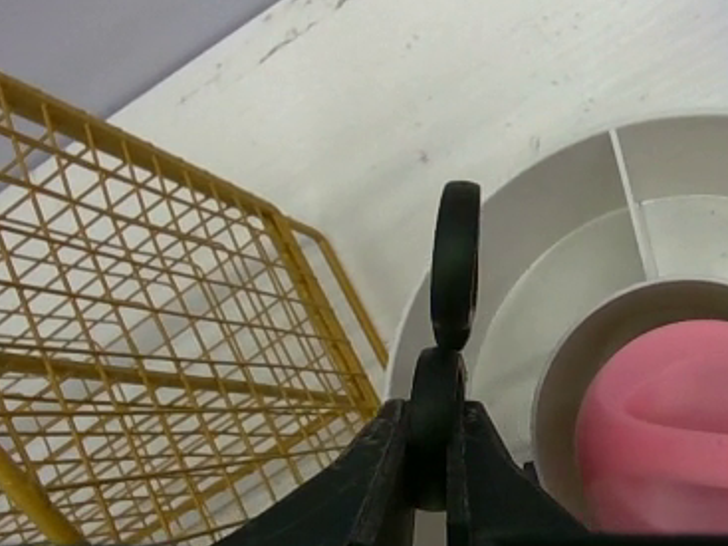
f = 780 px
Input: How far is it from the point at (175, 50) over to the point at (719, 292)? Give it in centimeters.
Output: I get 27.1 centimeters.
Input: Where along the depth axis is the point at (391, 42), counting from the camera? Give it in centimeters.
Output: 31.8 centimeters from the camera.
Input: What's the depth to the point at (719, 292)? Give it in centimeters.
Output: The point at (719, 292) sits about 14.2 centimeters away.
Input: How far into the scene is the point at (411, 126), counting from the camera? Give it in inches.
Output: I'd estimate 12.1 inches.
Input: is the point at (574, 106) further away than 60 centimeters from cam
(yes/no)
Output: No
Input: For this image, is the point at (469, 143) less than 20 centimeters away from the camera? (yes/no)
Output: No
